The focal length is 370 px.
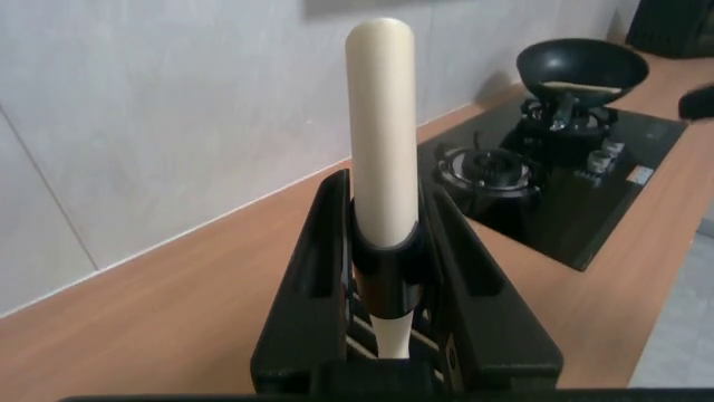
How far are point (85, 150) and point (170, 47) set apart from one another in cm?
18.4

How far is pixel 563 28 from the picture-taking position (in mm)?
1223

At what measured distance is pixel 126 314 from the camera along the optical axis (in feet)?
1.538

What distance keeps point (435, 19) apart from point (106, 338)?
84.2 cm

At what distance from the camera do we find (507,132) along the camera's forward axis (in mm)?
866

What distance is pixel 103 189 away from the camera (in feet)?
1.716

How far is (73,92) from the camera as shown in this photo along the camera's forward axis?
450 millimetres

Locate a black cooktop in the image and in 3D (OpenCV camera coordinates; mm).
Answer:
[559, 168], at (413, -74, 736)

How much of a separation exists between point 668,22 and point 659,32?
0.117ft

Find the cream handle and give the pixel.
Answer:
(379, 133)

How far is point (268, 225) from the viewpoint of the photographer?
635mm

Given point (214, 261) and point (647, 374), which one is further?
point (647, 374)

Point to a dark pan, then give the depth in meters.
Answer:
(580, 67), 0.930 meters

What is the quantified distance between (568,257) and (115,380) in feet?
2.049

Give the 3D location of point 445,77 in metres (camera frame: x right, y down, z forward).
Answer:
(0.216, -0.312, 0.889)

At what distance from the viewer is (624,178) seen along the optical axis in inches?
27.10

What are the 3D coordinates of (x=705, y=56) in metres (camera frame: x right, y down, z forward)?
(1.196, -0.508, 1.228)

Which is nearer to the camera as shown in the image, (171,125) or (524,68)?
(171,125)

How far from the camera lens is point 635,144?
0.788 meters

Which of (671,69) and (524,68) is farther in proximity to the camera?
(671,69)
